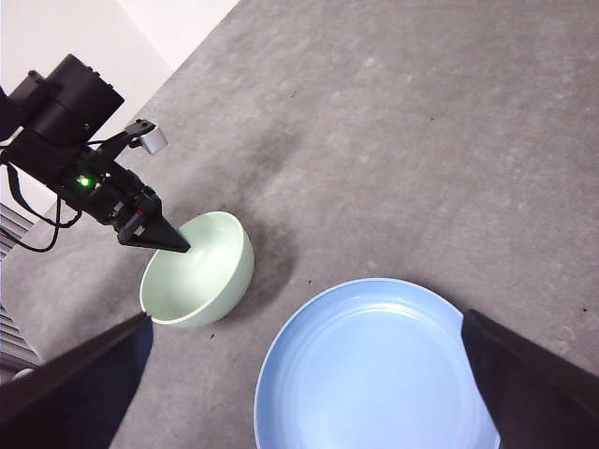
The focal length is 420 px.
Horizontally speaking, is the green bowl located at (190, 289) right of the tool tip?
no
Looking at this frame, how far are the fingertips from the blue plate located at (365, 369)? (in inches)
10.4 inches
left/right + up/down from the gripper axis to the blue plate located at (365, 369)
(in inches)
right: 2.0 inches, down: 7.0 inches
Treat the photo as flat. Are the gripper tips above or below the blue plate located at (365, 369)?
above
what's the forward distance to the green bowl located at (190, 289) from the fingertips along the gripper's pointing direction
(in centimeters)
32.6 centimeters
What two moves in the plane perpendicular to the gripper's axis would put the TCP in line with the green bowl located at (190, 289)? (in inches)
left: 5.3 inches, down: 7.0 inches
